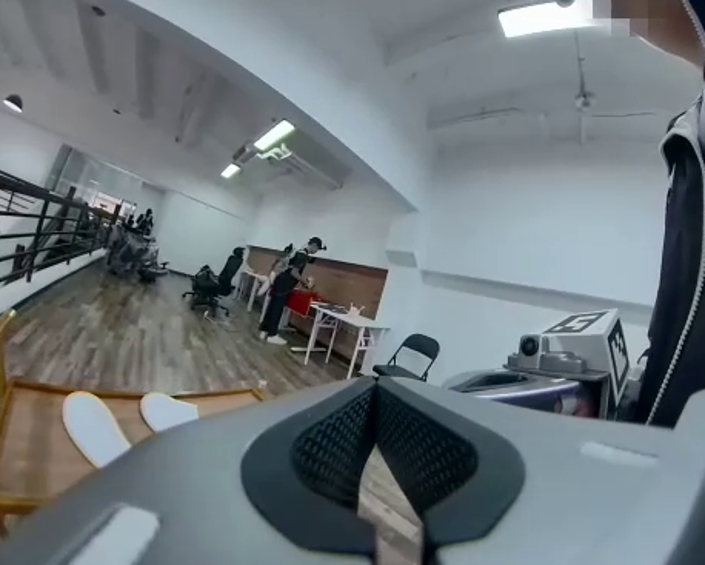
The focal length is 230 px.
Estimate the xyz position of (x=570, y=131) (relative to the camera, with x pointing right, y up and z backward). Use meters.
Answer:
(2.166, 1.492, -1.460)

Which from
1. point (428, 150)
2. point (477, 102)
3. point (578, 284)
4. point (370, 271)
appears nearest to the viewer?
point (578, 284)

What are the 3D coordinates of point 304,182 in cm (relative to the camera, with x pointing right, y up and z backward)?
(-110.1, 220.8, -484.3)

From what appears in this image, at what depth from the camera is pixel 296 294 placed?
3213mm

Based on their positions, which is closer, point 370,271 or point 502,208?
point 502,208

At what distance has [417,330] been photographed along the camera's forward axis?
98.02 inches

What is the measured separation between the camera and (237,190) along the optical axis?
553.6 cm

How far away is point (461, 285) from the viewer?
7.415 feet

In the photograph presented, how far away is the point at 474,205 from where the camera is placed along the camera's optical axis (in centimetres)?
220.7

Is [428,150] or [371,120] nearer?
[371,120]

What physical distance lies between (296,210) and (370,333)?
3.47m

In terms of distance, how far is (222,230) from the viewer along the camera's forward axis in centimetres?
555.1

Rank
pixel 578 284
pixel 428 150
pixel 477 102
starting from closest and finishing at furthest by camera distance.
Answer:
pixel 578 284 → pixel 477 102 → pixel 428 150

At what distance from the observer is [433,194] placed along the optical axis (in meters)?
2.57

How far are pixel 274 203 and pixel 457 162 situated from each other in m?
4.56

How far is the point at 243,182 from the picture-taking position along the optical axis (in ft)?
18.24

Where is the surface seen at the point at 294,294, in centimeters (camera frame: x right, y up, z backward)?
(-81.1, -17.7, -323.1)

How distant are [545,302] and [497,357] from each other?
0.67 metres

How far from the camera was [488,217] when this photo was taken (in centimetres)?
208.9

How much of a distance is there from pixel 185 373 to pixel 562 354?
2291mm

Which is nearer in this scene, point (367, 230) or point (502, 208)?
point (502, 208)

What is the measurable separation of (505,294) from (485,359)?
649 millimetres

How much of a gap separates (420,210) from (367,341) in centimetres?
164.3
